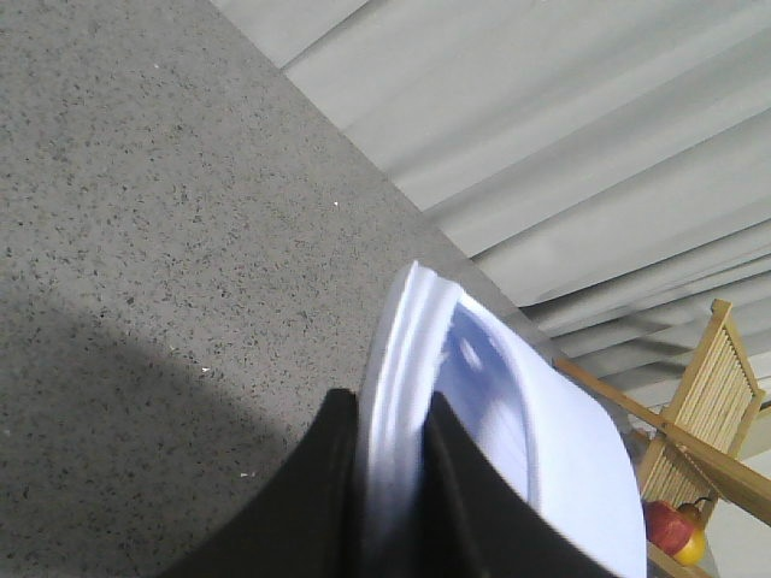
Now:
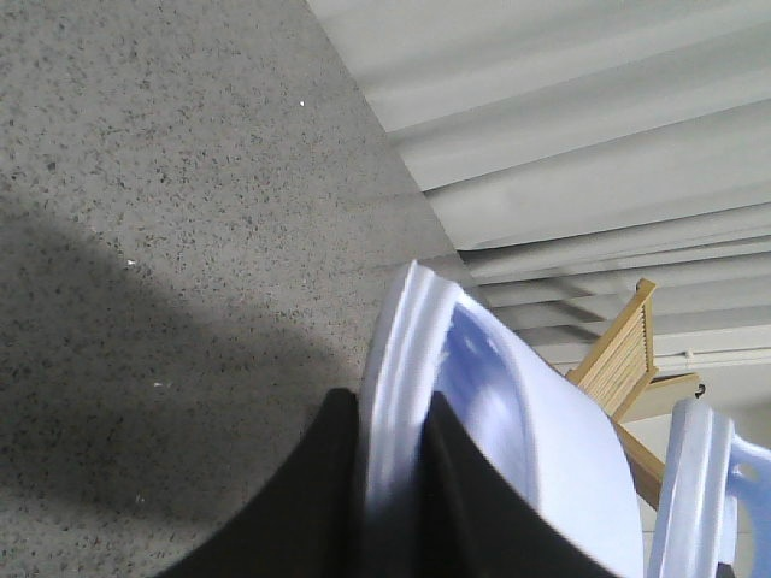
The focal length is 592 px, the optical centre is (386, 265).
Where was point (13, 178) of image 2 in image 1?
[102, 316]
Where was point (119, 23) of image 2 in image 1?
[170, 174]
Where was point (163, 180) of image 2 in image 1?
[223, 294]
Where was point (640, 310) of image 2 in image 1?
[722, 332]
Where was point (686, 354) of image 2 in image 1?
out of view
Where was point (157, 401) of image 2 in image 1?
[244, 490]
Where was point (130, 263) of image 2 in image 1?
[205, 370]
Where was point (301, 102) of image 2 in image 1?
[335, 203]
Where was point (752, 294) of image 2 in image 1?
out of view
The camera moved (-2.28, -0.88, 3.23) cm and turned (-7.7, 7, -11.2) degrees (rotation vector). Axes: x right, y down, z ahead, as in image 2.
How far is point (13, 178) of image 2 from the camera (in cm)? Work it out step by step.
Match in image 1: (102, 316)
Lens distortion: small
Without the rotation = (102, 316) rotated by (7.7, -7, 11.2) degrees = (9, 170)
Disparity in y = 170 - 178 = -8 px, too small to triangulate
Depth ≈ 24.1 cm
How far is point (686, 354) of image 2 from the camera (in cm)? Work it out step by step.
Match in image 1: out of view, so can't triangulate
Depth ≈ 130.2 cm
